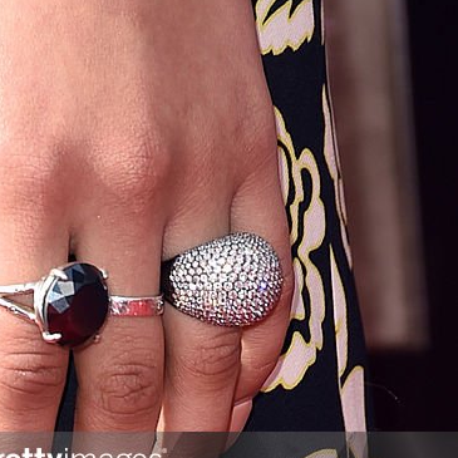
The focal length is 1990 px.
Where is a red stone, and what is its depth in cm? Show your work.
Position in the image: (75, 304)
Edge pixels: (67, 346), (87, 262)
Apparent span = sqrt((87 - 67)^2 + (346 - 262)^2) = 86 px
Physical span: about 2.0 cm
Distance = focal length * physical span / apparent span = 1990 * 2.0 / 86 = 46.3 cm
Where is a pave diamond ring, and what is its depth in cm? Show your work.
Position in the image: (225, 280)
Edge pixels: (162, 285), (282, 275)
Apparent span = sqrt((282 - 162)^2 + (285 - 275)^2) = 120 px
Physical span: about 2.9 cm
Distance = focal length * physical span / apparent span = 1990 * 2.9 / 120 = 48.1 cm
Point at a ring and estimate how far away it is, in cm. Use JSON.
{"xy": [69, 303], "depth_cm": 45.3}
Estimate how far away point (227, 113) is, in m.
0.478
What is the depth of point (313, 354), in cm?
55.3
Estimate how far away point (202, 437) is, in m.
0.490
